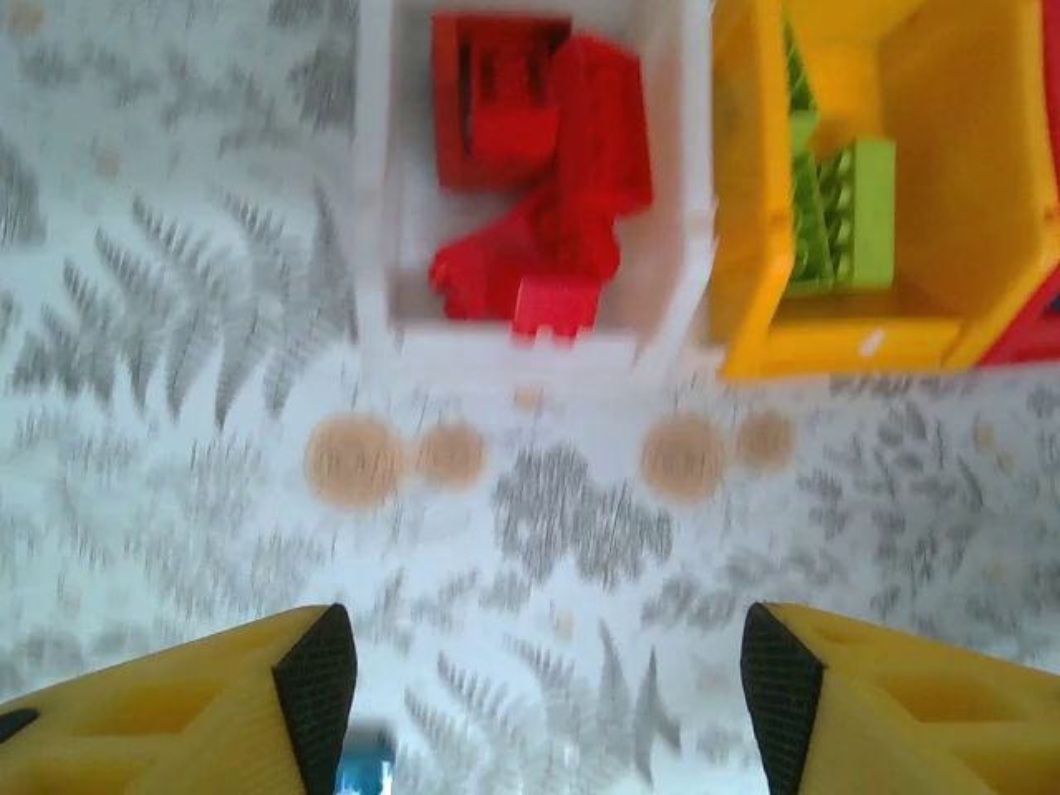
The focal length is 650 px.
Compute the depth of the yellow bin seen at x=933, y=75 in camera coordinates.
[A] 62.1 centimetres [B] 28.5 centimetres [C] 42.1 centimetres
[B]
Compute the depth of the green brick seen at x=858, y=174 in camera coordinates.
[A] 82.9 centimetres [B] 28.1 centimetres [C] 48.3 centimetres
[B]
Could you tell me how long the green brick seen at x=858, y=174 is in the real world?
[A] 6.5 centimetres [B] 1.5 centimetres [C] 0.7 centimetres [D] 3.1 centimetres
[A]
